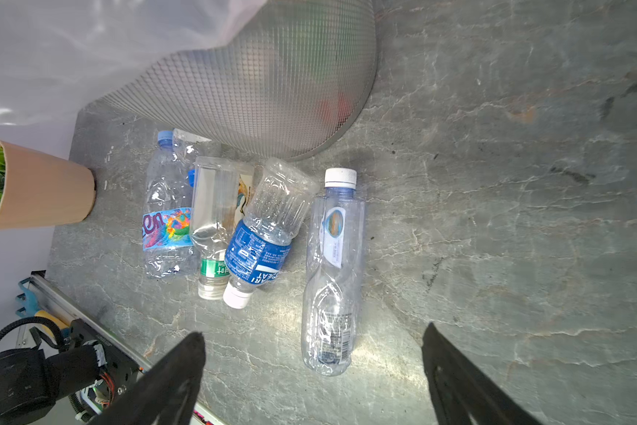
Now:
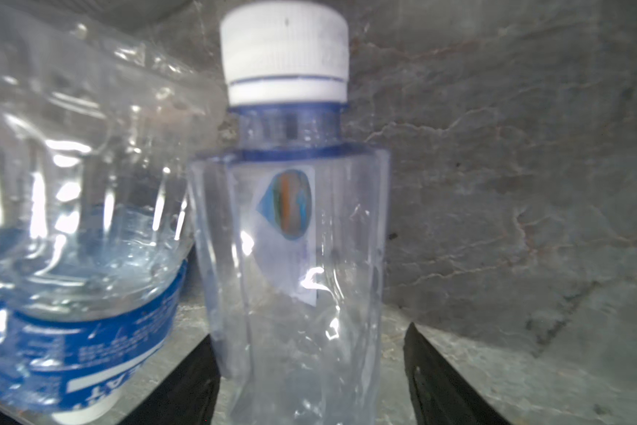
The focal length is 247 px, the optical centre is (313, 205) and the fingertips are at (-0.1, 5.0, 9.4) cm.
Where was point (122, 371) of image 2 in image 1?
[270, 272]
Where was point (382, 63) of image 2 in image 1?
[369, 180]
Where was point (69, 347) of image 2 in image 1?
[264, 250]
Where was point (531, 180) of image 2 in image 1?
[416, 219]
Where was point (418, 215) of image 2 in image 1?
[381, 230]
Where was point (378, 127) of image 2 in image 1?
[367, 199]
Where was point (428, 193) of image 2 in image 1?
[384, 222]
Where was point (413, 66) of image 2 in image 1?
[379, 182]
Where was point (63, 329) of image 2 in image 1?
[265, 243]
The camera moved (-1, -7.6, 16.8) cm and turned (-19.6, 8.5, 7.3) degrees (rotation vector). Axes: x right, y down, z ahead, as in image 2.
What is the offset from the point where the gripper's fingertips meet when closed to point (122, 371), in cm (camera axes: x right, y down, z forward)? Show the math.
Same point in image 1: (270, 272)
Lens distortion: small
Without the rotation = (270, 272) rotated by (19.6, -8.5, -7.3) degrees = (237, 194)
Disparity in y = 194 - 371 = -177 px
Pixels from centre = 194 - 205 = -11 px
Depth = (focal length × move down - pixels from centre × move ahead) / disparity = (247 × (-7.6) - (-11) × 16.8) / (-177) = (-1877.2 - (-184.8)) / (-177) = -1692.4 / (-177) = 9.6 cm
Right of the camera ≈ -7.4 cm
Down from the camera ≈ 6.0 cm
Offset = (right, down, depth) - fingertips = (-7.4, 6.0, 9.6) - (-0.1, 5.0, 9.4) = (-7.3, 1.0, 0.2) cm
Between the fingers? no
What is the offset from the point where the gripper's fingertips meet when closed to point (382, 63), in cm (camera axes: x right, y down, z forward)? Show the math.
Same point in image 1: (369, 180)
Lens distortion: small
Without the rotation = (369, 180) rotated by (19.6, -8.5, -7.3) degrees = (325, 84)
Disparity in x = 325 - 382 = -57 px
Pixels from centre = 325 - 313 = 12 px
Depth = (focal length × move right - pixels from centre × move ahead) / disparity = (247 × (-1) - 12 × 16.8) / (-57) = (-247 - 201.6) / (-57) = -448.6 / (-57) = 7.9 cm
Right of the camera ≈ 2.2 cm
Down from the camera ≈ -4.2 cm
Offset = (right, down, depth) - fingertips = (2.2, -4.2, 7.9) - (-0.1, 5.0, 9.4) = (2.3, -9.2, -1.5) cm
Between the fingers? no
